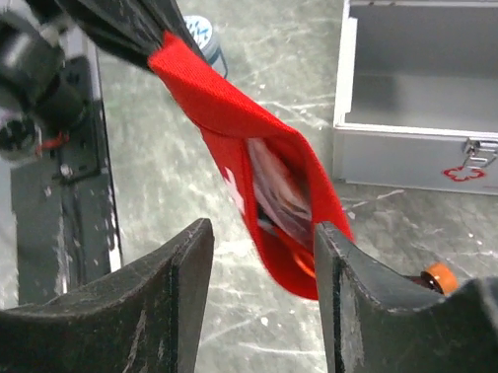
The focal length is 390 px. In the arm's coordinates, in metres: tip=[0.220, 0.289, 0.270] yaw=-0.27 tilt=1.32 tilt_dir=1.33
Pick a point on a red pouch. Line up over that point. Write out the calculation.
Red pouch: at (228, 117)
Spot straight below the gripper: (290, 266)
Offset right in the picture ≈ -0.016 m
Offset up in the picture ≈ 0.042 m
Picture right, in the arm's axes = (cos(yaw), sin(yaw)) = (cos(-0.27), sin(-0.27)) = (0.964, -0.267)
Picture up, in the arm's axes = (-sin(yaw), cos(yaw)) = (0.267, 0.964)
Move = offset right × picture right + offset up × picture up = -0.016 × (0.964, -0.267) + 0.042 × (0.267, 0.964) = (-0.004, 0.045) m
New position = tip + move = (0.220, 0.289) + (-0.004, 0.045) = (0.216, 0.334) m
Length of the move = √((-0.004)² + 0.045²) = 0.045 m
Lined up already (within 0.02 m)? 0.045 ≥ 0.02, so no
